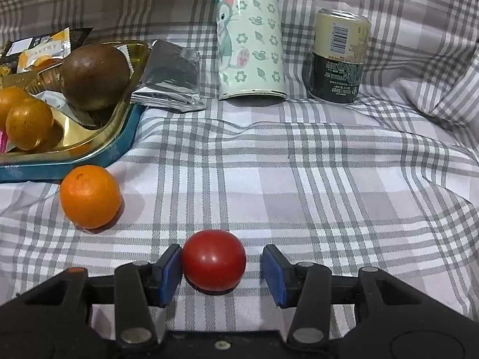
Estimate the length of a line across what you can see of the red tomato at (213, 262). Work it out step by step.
Real size ≈ 3.4 cm
Edge pixels: (213, 229), (213, 294)
Apparent size = 294 − 229 = 65 px
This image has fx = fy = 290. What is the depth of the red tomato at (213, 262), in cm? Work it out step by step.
Depth = focal length × real size ÷ apparent size = 290 × 3.4 ÷ 65 = 15.2 cm
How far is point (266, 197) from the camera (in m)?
0.197
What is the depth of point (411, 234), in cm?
17.4
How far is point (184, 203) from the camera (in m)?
0.192
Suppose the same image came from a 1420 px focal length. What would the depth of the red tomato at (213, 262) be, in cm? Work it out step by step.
Depth = focal length × real size ÷ apparent size = 1420 × 3.4 ÷ 65 = 74.3 cm
